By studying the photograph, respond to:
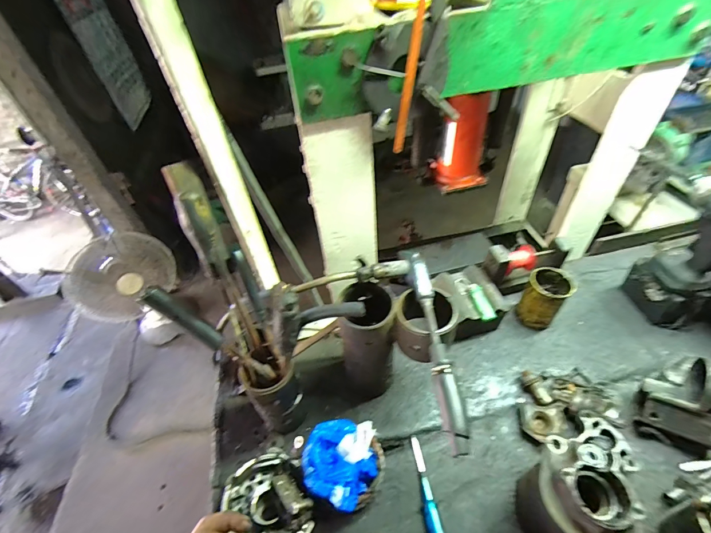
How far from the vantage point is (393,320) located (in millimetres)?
491

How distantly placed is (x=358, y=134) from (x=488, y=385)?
527mm

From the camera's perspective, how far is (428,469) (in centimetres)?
55.8

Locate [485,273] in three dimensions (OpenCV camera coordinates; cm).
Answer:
(27.1, 1.4, 70.5)

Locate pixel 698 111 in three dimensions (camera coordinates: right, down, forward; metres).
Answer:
(1.180, -0.535, 1.163)

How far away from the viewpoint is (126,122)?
67.24 inches

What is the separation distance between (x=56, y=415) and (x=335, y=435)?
2.208 m

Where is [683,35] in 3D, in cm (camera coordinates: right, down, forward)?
(58.5, -41.3, 60.2)

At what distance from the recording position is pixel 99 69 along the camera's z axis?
5.308 ft

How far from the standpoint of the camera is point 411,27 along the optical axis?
1.612 feet

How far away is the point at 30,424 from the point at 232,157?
2.363 metres

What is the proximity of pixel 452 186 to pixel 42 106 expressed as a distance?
1.661 m

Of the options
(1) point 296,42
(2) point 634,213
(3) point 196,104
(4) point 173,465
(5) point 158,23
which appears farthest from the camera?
(4) point 173,465

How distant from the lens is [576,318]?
725 mm

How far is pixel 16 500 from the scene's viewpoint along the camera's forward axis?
1553mm

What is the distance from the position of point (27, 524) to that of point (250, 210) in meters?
2.043

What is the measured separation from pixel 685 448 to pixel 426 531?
0.439 meters

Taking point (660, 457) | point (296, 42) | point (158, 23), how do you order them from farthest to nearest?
point (660, 457), point (296, 42), point (158, 23)

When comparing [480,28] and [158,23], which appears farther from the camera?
[480,28]

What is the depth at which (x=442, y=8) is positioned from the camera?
0.480m

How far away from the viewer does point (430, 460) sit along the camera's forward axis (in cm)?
56.5

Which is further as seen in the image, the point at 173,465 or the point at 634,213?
the point at 173,465

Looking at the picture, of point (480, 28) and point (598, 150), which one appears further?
point (598, 150)
